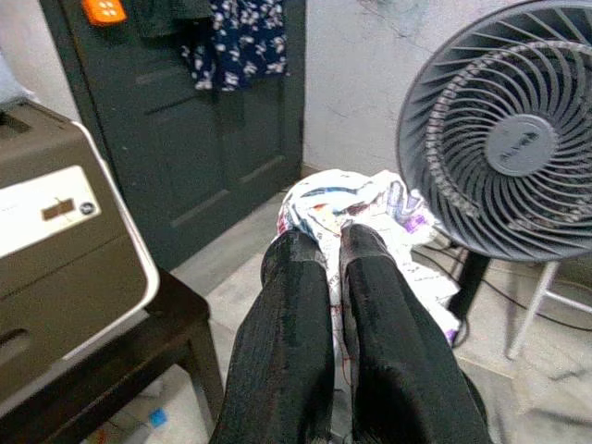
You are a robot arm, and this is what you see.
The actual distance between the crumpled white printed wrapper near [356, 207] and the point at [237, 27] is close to 937 millimetres.
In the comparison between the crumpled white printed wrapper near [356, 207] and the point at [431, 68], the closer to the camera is the crumpled white printed wrapper near [356, 207].
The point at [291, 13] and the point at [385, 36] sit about 311 millimetres from each other.
